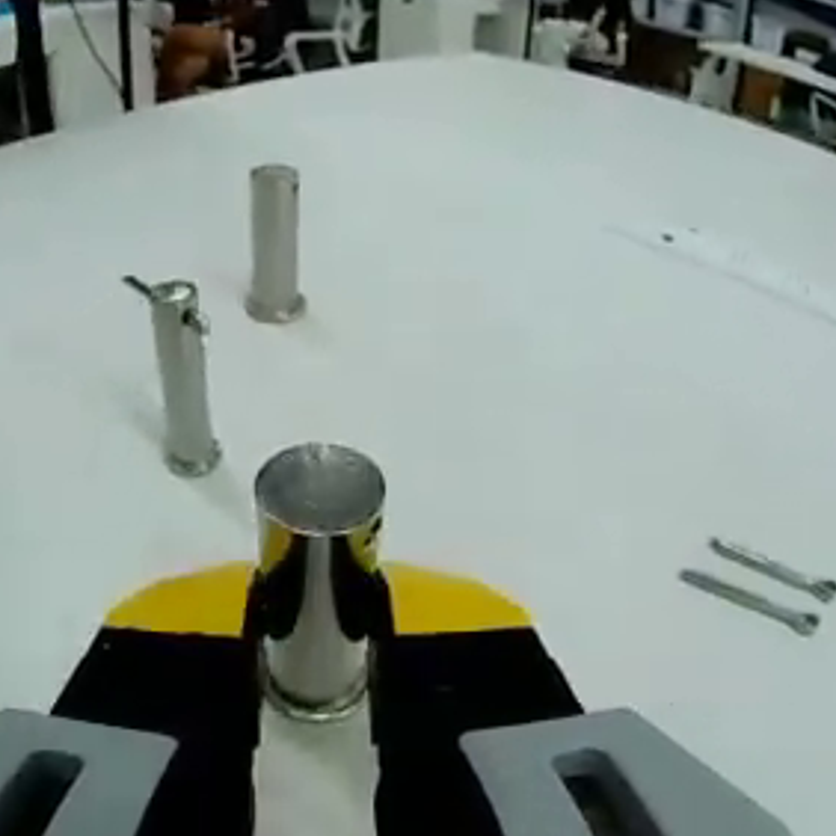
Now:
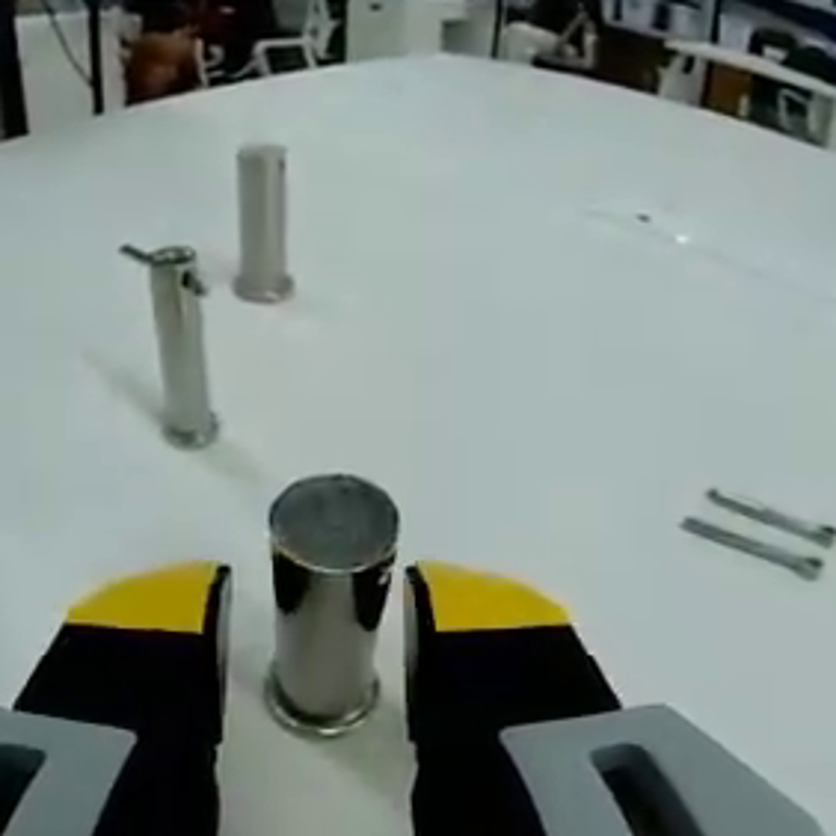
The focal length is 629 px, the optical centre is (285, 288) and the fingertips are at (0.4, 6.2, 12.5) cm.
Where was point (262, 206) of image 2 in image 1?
[274, 226]
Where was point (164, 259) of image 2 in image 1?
[166, 295]
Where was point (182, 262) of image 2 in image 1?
[183, 300]
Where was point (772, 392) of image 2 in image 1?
[784, 432]
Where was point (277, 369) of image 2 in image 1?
[285, 386]
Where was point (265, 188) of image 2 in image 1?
[277, 209]
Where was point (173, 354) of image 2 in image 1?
[175, 387]
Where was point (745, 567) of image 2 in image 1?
[743, 621]
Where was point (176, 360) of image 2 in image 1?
[178, 392]
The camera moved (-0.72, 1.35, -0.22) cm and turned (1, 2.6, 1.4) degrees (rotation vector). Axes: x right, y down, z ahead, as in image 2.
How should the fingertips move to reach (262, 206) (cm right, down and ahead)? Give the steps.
In image 1: (274, 226)
Lens distortion: small
With the camera's turn undone = (274, 226) rotated by (-1, -2.6, -1.4) degrees = (244, 238)
Disparity in y = 238 - 206 = 32 px
Pixels from centre = 238 - 288 = -50 px
Depth = (focal length * move down - pixels from centre * move ahead) / disparity = (629 * 1.35 - (-50) * (-0.22)) / 32 = (849.15 - 11) / 32 = 838.15 / 32 = 26.2 cm
Right of the camera = (x - centre x) * depth / focal length = (262 - 285) * 26.2 / 629 = -1.0 cm
Down from the camera = (y - centre y) * depth / focal length = (206 - 288) * 26.2 / 629 = -3.4 cm
From the fingertips = (right, down, depth) - fingertips = (-1.0, -3.4, 26.2) - (0.4, 6.2, 12.5) = (-1.4, -9.6, 13.7) cm
Is that point where the fingertips would close? no
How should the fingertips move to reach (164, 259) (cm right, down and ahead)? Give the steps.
In image 1: (166, 295)
Lens distortion: small
With the camera's turn undone = (166, 295) rotated by (-1, -2.6, -1.4) degrees = (136, 309)
Disparity in y = 309 - 259 = 50 px
Pixels from centre = 309 - 288 = 21 px
Depth = (focal length * move down - pixels from centre * move ahead) / disparity = (629 * 1.35 - 21 * (-0.22)) / 50 = (849.15 - (-4.62)) / 50 = 853.77 / 50 = 17.1 cm
Right of the camera = (x - centre x) * depth / focal length = (164 - 285) * 17.1 / 629 = -3.3 cm
Down from the camera = (y - centre y) * depth / focal length = (259 - 288) * 17.1 / 629 = -0.8 cm
From the fingertips = (right, down, depth) - fingertips = (-3.3, -0.8, 17.1) - (0.4, 6.2, 12.5) = (-3.7, -7.0, 4.6) cm
Is that point where the fingertips would close? no
